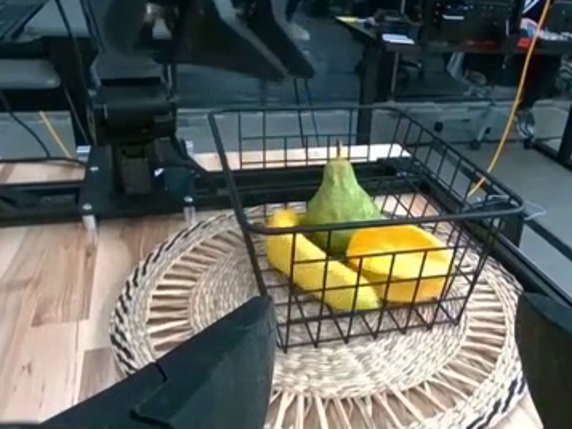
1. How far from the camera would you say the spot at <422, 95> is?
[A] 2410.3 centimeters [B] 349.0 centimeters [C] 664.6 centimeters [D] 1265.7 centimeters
B
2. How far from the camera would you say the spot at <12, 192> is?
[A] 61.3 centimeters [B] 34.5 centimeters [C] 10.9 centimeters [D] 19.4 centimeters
A
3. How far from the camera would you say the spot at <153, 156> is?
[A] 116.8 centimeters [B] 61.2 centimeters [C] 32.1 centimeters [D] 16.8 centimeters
B
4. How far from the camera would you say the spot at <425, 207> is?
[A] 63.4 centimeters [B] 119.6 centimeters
A
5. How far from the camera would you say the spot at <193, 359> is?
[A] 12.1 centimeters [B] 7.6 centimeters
B
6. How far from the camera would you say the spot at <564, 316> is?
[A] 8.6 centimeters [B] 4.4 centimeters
A
